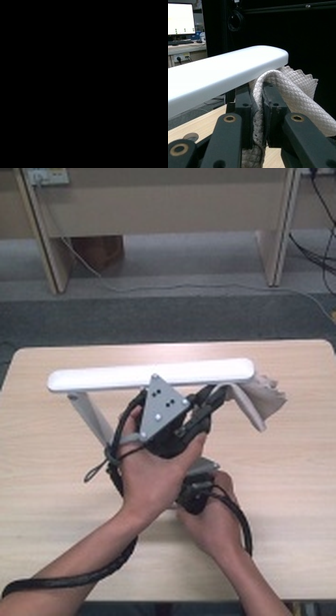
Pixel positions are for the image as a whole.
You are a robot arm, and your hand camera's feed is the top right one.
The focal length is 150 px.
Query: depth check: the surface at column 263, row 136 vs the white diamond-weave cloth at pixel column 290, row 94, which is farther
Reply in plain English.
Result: The white diamond-weave cloth at pixel column 290, row 94, by depth.
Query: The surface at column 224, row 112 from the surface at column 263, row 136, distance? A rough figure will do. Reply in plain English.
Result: Around 0.54 m.
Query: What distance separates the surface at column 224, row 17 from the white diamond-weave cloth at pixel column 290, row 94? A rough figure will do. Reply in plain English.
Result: My estimate is 1.41 m.
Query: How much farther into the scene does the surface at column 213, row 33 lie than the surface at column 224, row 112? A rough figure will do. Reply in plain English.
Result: Close to 0.81 m.
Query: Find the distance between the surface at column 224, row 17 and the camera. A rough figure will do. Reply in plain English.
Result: Depth: 1.36 m.
